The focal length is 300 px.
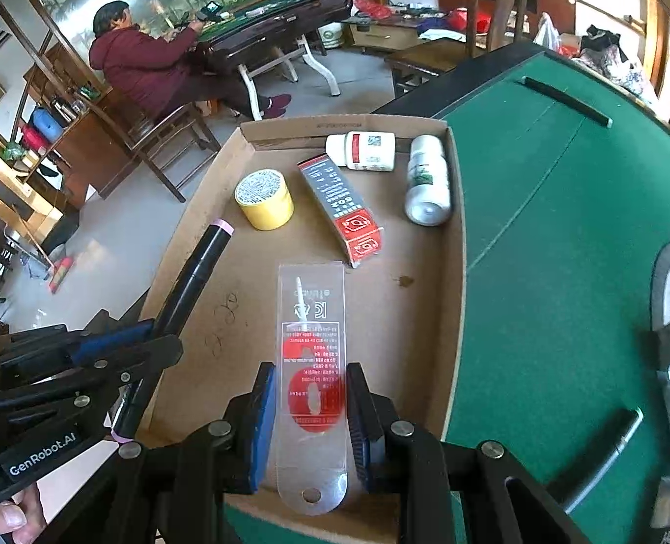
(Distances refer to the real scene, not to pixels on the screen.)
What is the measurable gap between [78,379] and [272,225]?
6.82 inches

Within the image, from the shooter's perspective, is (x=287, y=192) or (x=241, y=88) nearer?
(x=287, y=192)

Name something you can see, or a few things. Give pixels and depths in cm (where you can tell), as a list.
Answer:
- green felt table [549,234]: 19.8 cm
- red card [311,353]: 11.7 cm
- dark pen [603,456]

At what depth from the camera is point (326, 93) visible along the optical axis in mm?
1837

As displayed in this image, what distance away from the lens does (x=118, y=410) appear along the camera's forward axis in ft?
0.390

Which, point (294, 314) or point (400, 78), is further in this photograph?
point (400, 78)

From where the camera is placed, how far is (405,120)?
228 mm

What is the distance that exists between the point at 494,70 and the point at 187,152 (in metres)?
2.056

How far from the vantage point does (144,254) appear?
1.465 meters

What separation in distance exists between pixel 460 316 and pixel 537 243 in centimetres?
11.5

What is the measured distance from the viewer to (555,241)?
19.4 cm

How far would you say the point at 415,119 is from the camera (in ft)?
0.734

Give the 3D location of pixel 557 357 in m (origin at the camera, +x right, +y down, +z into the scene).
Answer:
(0.149, 0.052, 0.155)

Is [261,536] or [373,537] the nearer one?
[373,537]

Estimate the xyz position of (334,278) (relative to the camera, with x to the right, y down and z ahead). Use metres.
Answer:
(0.000, 0.003, 0.127)

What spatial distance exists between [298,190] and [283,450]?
20.4 centimetres

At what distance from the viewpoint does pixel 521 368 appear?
0.159 m

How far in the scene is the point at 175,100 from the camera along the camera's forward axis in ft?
3.940
